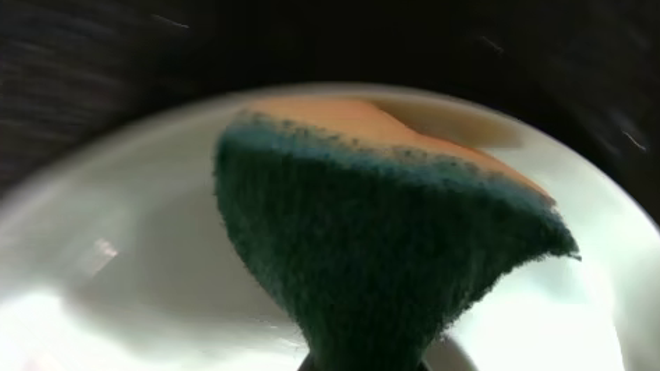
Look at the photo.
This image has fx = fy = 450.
Given 7 centimetres, is the spot at pixel 3,342 nearer the camera than that? (Y/N)
N.
Is the spot at pixel 39,0 further back in the scene than the spot at pixel 564,179? (Y/N)
N.
Tell me the distance between the camera and the spot at pixel 583,176. In cm, please. Round it. Digits only.
11
Work out whether the spot at pixel 537,314 or the spot at pixel 226,24 is the more distant one.
spot at pixel 537,314
